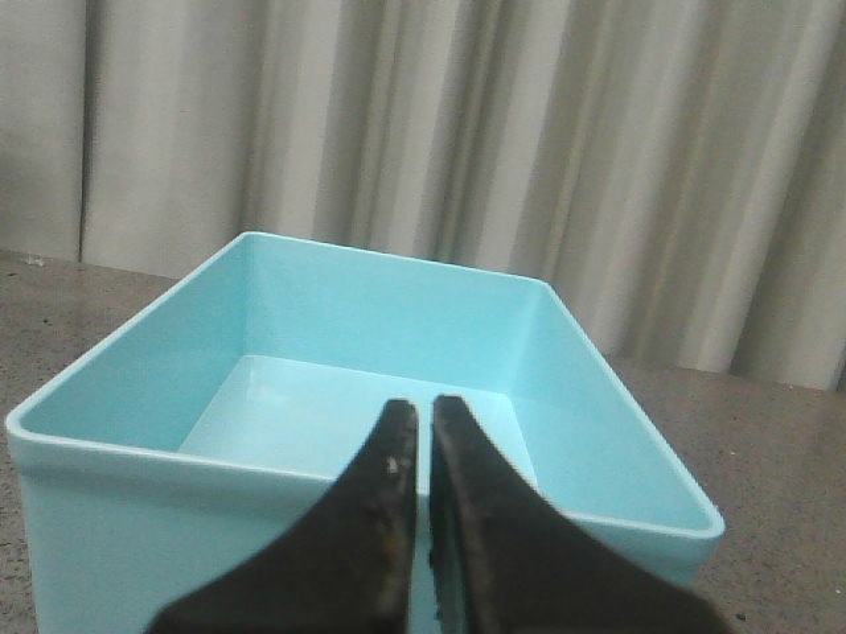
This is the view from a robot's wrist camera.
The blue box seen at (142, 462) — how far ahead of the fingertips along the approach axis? For the fingertips to be even with the blue box, the arm must advance 75 millimetres.
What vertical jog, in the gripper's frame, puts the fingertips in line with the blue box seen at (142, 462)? For the arm to point straight at the blue box seen at (142, 462), its up/down shift in the tool frame is 49 millimetres down.
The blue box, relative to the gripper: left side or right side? Horizontally, the blue box is offset from the gripper to the left.
